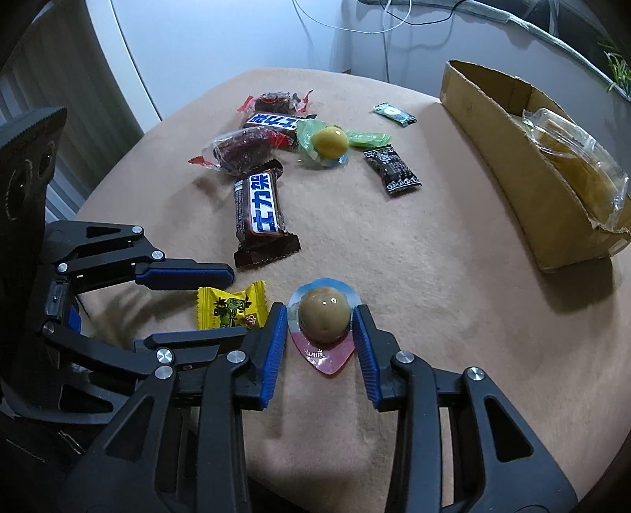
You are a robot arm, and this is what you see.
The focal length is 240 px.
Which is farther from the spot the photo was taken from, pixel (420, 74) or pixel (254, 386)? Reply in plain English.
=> I'd go with pixel (420, 74).
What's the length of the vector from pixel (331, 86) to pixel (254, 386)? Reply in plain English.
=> Roughly 34.5 cm.
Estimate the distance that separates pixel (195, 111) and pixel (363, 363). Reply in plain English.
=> My estimate is 39.4 cm.
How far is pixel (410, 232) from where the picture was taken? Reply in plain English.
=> It's roughly 15.1 cm from the lens.
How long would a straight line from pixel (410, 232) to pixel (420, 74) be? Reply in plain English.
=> About 67.1 cm.
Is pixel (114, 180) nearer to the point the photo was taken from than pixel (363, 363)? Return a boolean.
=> false
